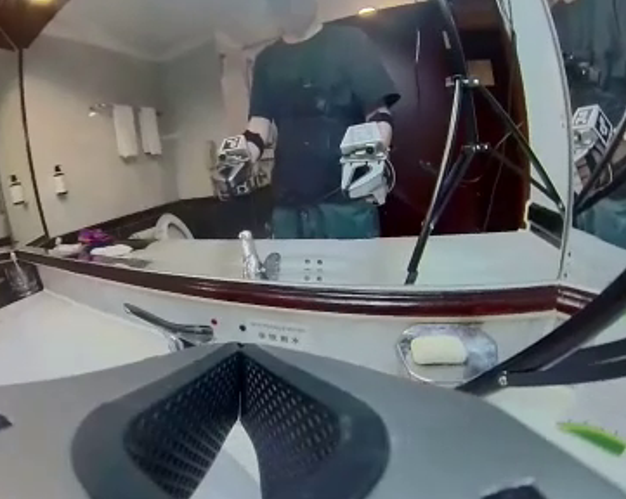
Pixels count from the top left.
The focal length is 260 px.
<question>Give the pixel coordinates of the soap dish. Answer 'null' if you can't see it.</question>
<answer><446, 354></answer>
